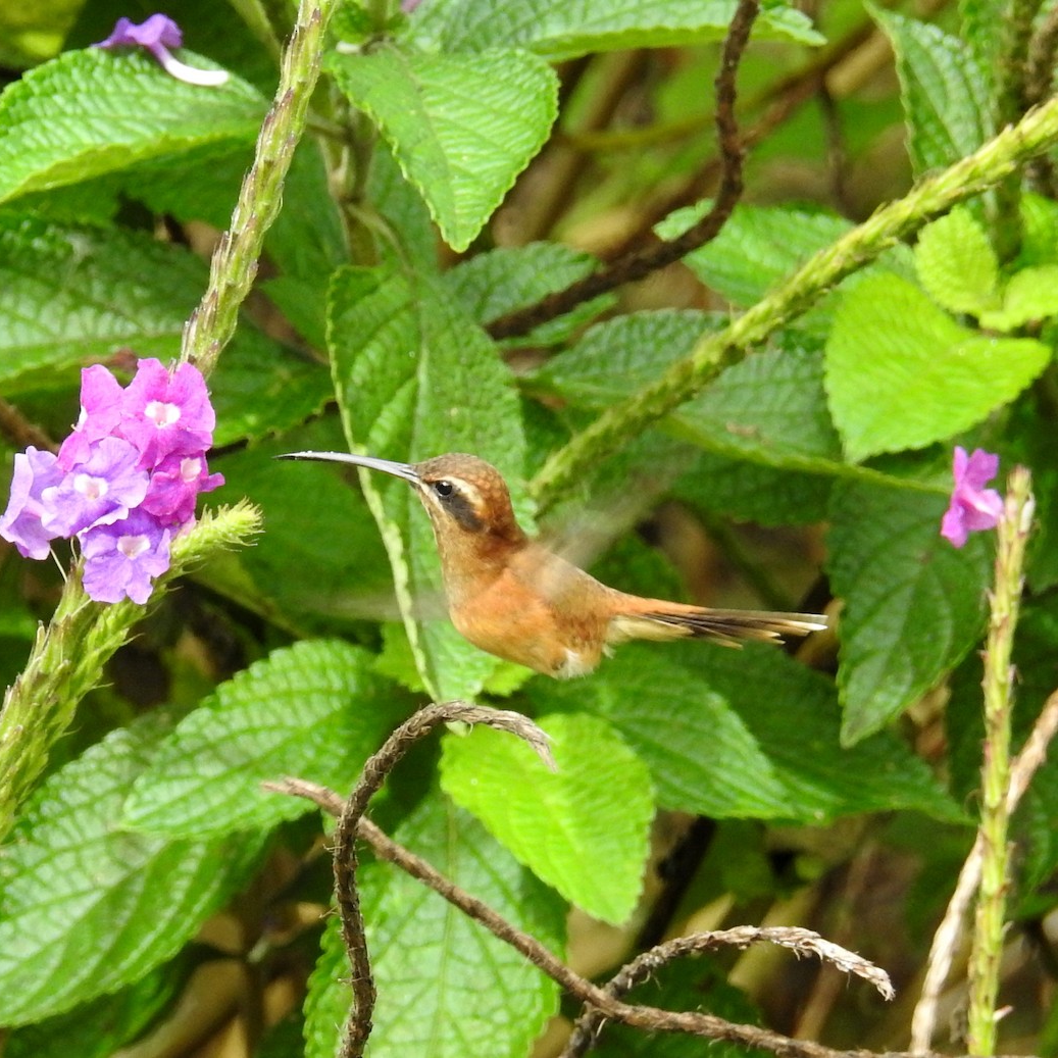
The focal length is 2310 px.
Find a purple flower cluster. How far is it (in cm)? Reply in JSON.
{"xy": [119, 479], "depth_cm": 31.1}
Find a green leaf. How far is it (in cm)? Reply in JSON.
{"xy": [421, 419], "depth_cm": 40.4}
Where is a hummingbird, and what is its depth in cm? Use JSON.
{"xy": [540, 580], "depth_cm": 41.5}
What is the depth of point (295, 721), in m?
0.409
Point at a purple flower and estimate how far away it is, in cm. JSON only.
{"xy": [159, 47], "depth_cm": 41.9}
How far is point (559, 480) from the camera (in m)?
0.401
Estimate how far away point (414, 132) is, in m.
0.379
